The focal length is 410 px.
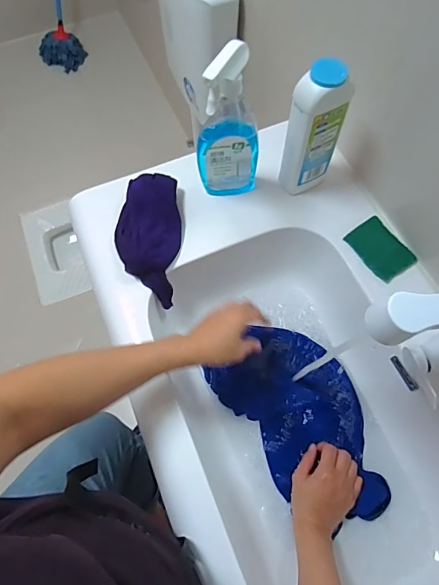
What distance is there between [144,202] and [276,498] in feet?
1.637

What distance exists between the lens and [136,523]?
0.457 meters

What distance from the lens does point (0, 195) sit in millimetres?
2224

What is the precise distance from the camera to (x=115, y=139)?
97.20 inches

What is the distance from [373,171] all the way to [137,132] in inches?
83.11

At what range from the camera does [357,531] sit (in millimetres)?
617

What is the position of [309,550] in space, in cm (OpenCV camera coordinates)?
(11.6, 33.3, 53.5)

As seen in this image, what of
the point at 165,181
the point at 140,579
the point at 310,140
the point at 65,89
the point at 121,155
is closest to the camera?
the point at 140,579

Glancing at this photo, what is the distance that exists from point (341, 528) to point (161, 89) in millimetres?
2383

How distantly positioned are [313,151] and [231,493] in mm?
531

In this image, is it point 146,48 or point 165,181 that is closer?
point 165,181

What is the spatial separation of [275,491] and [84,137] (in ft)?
7.714

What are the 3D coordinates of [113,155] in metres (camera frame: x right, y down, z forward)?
(-0.663, -0.858, 2.505)

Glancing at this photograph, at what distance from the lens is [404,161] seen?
63.7cm

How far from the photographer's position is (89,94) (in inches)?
90.39

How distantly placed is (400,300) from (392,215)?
0.331 metres

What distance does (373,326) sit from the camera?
0.411 m

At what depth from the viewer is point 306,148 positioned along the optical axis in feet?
1.949

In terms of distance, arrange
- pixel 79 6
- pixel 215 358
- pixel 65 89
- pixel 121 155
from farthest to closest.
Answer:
pixel 121 155, pixel 65 89, pixel 79 6, pixel 215 358

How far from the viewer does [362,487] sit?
2.020 ft

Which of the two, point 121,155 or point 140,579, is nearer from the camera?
point 140,579

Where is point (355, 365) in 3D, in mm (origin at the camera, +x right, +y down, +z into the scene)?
(230, 123, 693)

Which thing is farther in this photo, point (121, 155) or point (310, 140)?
point (121, 155)
